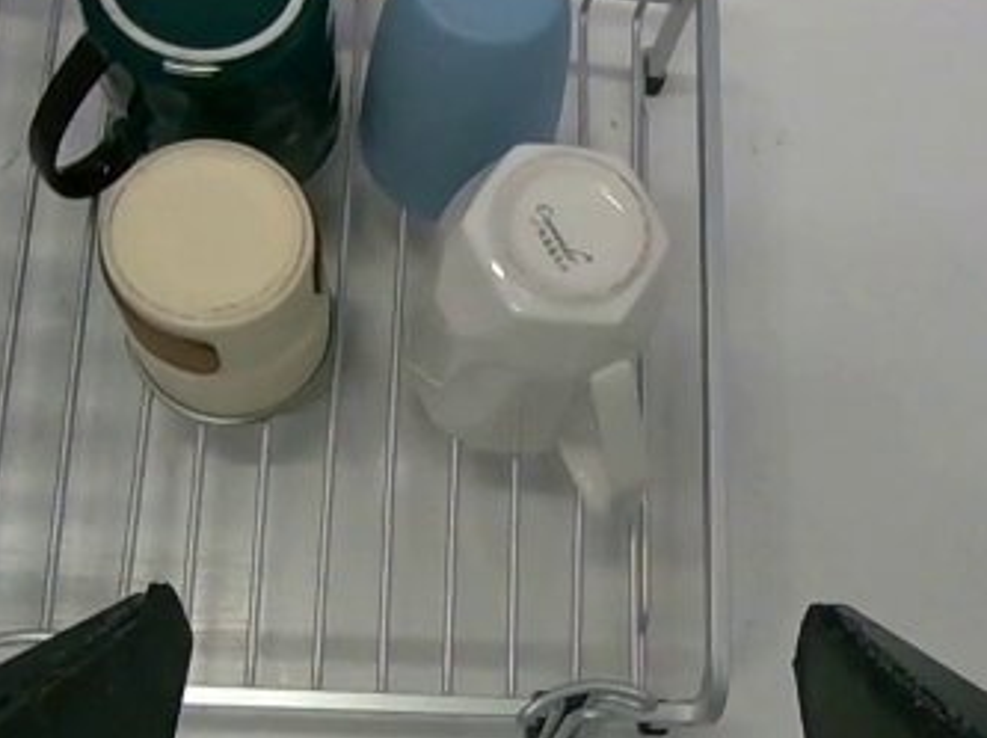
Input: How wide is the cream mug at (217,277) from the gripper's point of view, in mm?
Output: 61 mm wide.
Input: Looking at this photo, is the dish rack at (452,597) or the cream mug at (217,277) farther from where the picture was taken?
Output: My answer is the dish rack.
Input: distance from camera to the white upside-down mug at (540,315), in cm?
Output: Around 34.1 cm.
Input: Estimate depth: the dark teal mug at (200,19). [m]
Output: Roughly 0.371 m from the viewpoint.
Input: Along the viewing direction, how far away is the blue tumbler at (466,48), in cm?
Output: Roughly 36.6 cm from the viewpoint.
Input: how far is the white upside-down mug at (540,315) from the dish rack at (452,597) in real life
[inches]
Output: 6.6 in or so.
